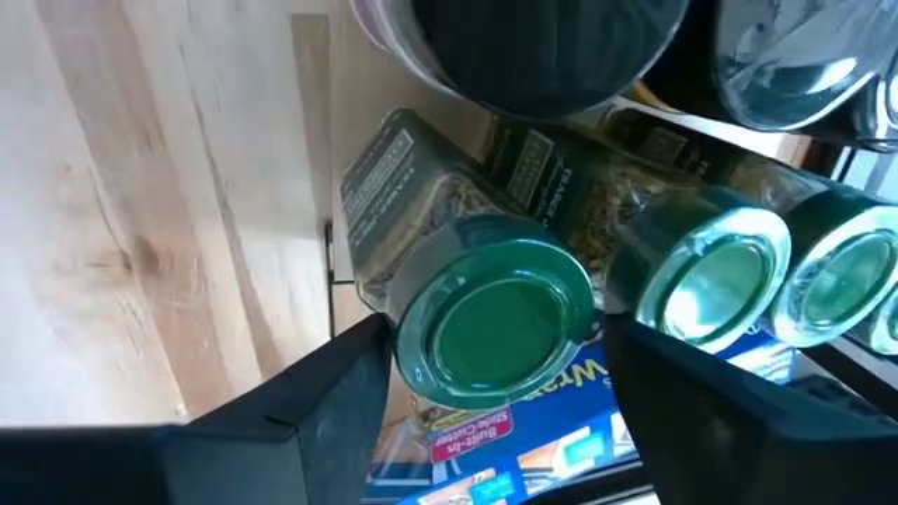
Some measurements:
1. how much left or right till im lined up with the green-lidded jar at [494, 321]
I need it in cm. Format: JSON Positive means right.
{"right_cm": -0.3}
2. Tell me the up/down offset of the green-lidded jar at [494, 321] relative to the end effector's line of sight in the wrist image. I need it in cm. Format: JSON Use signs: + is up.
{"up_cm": 0.9}
